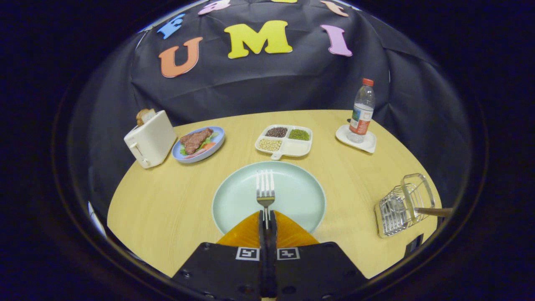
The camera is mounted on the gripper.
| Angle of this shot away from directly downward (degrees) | 51 |
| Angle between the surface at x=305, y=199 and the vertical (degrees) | 84 |
